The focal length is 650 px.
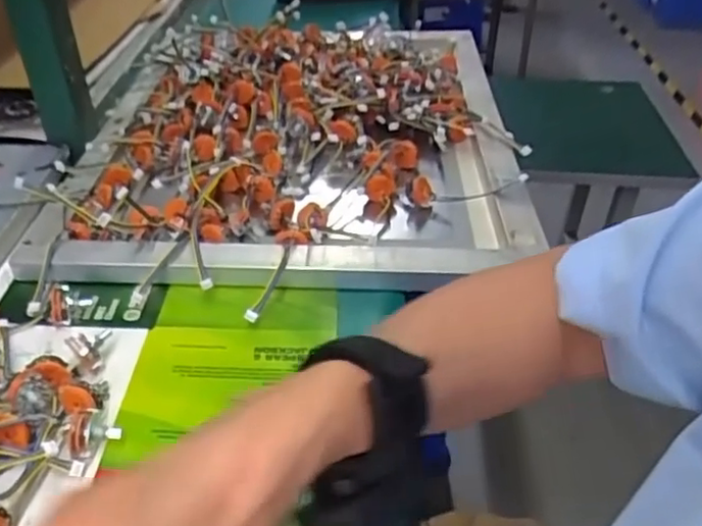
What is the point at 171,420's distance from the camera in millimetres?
401

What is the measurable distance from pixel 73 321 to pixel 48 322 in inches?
0.74

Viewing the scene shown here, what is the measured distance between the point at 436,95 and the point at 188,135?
266 mm

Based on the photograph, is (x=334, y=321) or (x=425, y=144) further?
(x=425, y=144)

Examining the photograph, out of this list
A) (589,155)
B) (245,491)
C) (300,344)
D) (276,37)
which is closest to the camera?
(245,491)

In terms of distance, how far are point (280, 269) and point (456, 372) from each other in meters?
0.20

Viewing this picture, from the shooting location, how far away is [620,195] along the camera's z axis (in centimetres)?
119.9

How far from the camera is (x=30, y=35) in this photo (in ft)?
1.85

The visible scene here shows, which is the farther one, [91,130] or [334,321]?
[91,130]

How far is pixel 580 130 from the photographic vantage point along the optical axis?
129.0cm

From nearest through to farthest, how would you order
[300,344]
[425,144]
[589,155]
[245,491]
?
[245,491] → [300,344] → [425,144] → [589,155]

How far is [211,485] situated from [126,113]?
1.884 feet

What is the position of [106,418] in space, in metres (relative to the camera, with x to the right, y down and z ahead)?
(-0.155, 0.099, 0.400)

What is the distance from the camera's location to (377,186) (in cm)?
58.4

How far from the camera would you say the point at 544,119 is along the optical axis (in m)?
1.33

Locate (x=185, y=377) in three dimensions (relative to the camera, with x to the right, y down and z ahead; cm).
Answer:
(-11.2, 7.7, 42.9)

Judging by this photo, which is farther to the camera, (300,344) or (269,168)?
(269,168)

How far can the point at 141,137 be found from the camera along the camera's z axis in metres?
0.65

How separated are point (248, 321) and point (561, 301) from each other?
217mm

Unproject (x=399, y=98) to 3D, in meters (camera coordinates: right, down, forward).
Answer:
(0.047, -0.169, 0.673)

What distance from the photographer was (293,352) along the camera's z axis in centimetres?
44.7

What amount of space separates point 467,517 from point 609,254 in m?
0.34

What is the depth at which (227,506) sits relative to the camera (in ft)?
0.72
